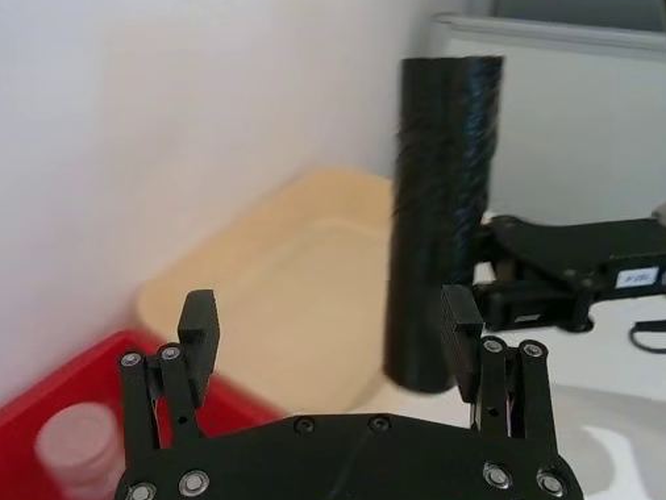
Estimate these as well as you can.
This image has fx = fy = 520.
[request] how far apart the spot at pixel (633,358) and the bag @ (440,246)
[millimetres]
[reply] 453 mm
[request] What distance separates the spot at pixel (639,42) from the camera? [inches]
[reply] 31.1 in
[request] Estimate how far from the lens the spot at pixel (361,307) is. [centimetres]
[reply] 62.3 cm
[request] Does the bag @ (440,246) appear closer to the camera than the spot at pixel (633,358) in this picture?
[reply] Yes
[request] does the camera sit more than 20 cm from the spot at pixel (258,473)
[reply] No
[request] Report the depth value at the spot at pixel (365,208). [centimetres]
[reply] 73.6 cm
